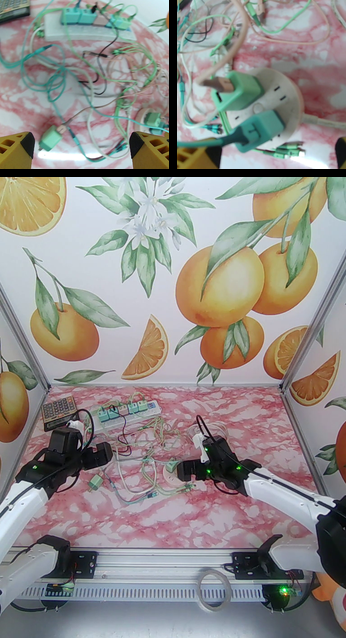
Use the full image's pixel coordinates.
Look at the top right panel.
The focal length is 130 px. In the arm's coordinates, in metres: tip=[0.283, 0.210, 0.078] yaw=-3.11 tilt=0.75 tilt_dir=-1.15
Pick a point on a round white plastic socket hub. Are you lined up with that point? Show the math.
Round white plastic socket hub: pixel (295, 98)
Where the gripper would land if lowered vertically: (300, 133)
Gap right in the picture ≈ 0.000 m
Gap up in the picture ≈ 0.043 m
Picture right, in the arm's axes = (cos(yaw), sin(yaw)) = (cos(-3.11), sin(-3.11)) = (-1.000, -0.032)
Picture up, in the arm's axes = (-sin(yaw), cos(yaw)) = (0.032, -1.000)
Move = gap right · picture right + gap up · picture up = 0.000 · (-1.000, -0.032) + 0.043 · (0.032, -1.000) = (0.001, -0.043) m
Goal = tip + move = (0.283, 0.210) + (0.001, -0.043) = (0.284, 0.167) m
Length of the move = √(0.001² + (-0.043)²) = 0.043 m
Lined up (within 0.02 m)? 0.043 ≥ 0.02, so no
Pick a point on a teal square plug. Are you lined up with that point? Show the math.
Teal square plug: pixel (260, 130)
Where the gripper would land if lowered vertically: (300, 133)
Gap right in the picture ≈ -0.019 m
Gap up in the picture ≈ 0.014 m
Picture right, in the arm's axes = (cos(yaw), sin(yaw)) = (cos(-3.11), sin(-3.11)) = (-1.000, -0.032)
Picture up, in the arm's axes = (-sin(yaw), cos(yaw)) = (0.032, -1.000)
Move = gap right · picture right + gap up · picture up = -0.019 · (-1.000, -0.032) + 0.014 · (0.032, -1.000) = (0.019, -0.013) m
Goal = tip + move = (0.283, 0.210) + (0.019, -0.013) = (0.302, 0.197) m
Length of the move = √(0.019² + (-0.013)²) = 0.023 m
Lined up (within 0.02 m)? 0.023 ≥ 0.02, so no
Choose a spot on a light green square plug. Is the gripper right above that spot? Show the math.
Light green square plug: pixel (240, 94)
Where the gripper would land if lowered vertically: (300, 133)
Gap right in the picture ≈ -0.040 m
Gap up in the picture ≈ 0.044 m
Picture right, in the arm's axes = (cos(yaw), sin(yaw)) = (cos(-3.11), sin(-3.11)) = (-1.000, -0.032)
Picture up, in the arm's axes = (-sin(yaw), cos(yaw)) = (0.032, -1.000)
Move = gap right · picture right + gap up · picture up = -0.040 · (-1.000, -0.032) + 0.044 · (0.032, -1.000) = (0.041, -0.043) m
Goal = tip + move = (0.283, 0.210) + (0.041, -0.043) = (0.324, 0.167) m
Length of the move = √(0.041² + (-0.043)²) = 0.059 m
Lined up (within 0.02 m)? 0.059 ≥ 0.02, so no
